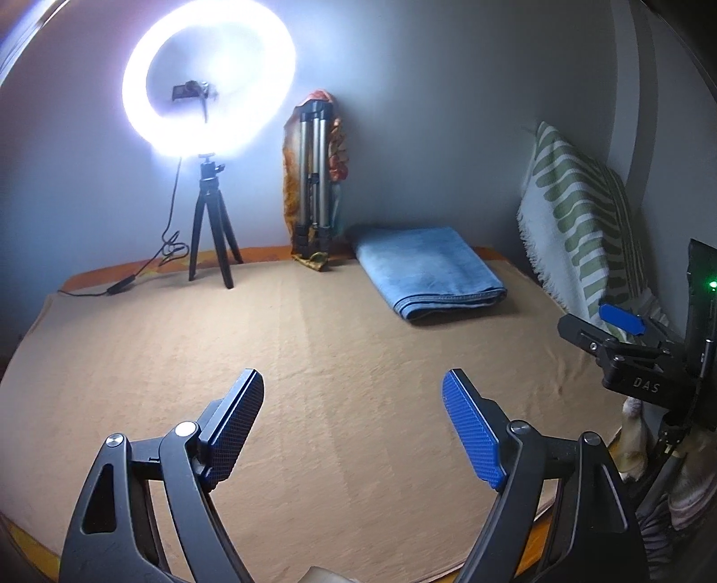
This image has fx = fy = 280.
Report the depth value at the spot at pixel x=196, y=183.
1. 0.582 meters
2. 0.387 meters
2. 0.387 meters
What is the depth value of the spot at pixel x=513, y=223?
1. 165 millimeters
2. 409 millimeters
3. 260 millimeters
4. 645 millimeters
4. 645 millimeters
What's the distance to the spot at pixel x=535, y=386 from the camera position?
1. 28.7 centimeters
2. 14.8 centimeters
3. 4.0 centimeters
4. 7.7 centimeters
1. 28.7 centimeters
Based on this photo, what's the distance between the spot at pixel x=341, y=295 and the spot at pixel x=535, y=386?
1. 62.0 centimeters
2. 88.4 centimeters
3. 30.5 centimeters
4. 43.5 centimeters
3. 30.5 centimeters
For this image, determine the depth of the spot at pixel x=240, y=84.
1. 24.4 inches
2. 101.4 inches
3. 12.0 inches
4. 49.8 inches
3. 12.0 inches
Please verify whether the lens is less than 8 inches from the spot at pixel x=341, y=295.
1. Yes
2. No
2. No
